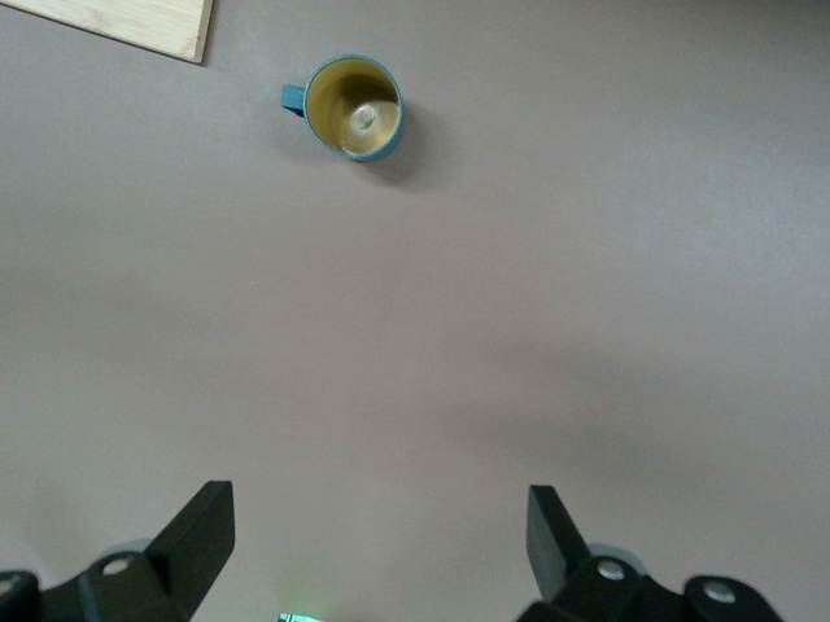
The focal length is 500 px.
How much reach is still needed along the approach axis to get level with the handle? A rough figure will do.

292 millimetres

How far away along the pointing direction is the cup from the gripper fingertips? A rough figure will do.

366 millimetres

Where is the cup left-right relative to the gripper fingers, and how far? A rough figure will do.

Left: 53 millimetres

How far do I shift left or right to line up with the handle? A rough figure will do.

Left: 94 millimetres

